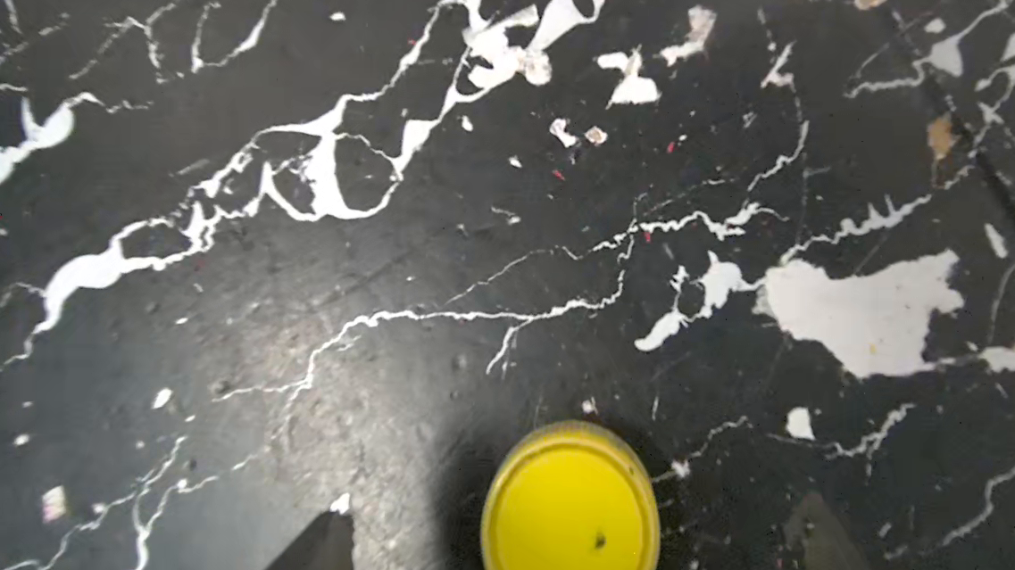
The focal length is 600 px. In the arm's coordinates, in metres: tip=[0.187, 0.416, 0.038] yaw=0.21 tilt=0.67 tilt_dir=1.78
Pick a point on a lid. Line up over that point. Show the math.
Lid: pixel (570, 531)
Where the gripper would land: (586, 516)
Gap right in the picture: about -0.004 m
Gap up in the picture: about -0.002 m
Picture right, in the arm's axes = (cos(yaw), sin(yaw)) = (cos(0.21), sin(0.21)) = (0.978, 0.208)
Picture up, in the arm's axes = (-sin(yaw), cos(yaw)) = (-0.208, 0.978)
Move = gap right * picture right + gap up * picture up = -0.004 * (0.978, 0.208) + (-0.002) * (-0.208, 0.978) = (-0.003, -0.003) m
Goal = tip + move = (0.187, 0.416) + (-0.003, -0.003) = (0.184, 0.413) m
Length of the move = sqrt((-0.003)^2 + (-0.003)^2) = 0.004 m
Lined up before the move (within 0.02 m)? 0.004 < 0.02, so yes
